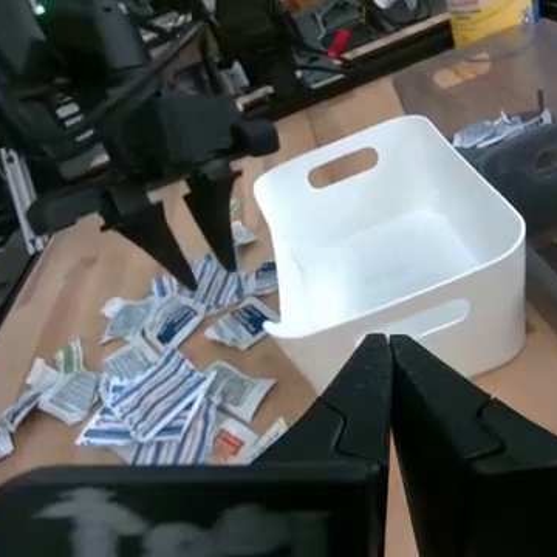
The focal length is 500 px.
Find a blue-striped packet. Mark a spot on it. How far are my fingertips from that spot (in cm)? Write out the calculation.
Where the fingertips would meet: pixel (398, 361), depth ~ 10.9 cm
Blue-striped packet: pixel (161, 392), depth ~ 34.2 cm
Forward = object depth - fingertip depth = 34.2 - 10.9 = 23.3 cm
Right of the fingertips ~ -13.8 cm
Down from the fingertips ~ 6.1 cm
Total distance = sqrt(forward**2 + right**2 + down**2) = sqrt(23.3**2 + (-13.8)**2 + 6.1**2) = 27.8 cm
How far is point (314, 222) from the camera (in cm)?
40.5
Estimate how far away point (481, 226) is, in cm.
30.3
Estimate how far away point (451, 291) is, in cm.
22.8
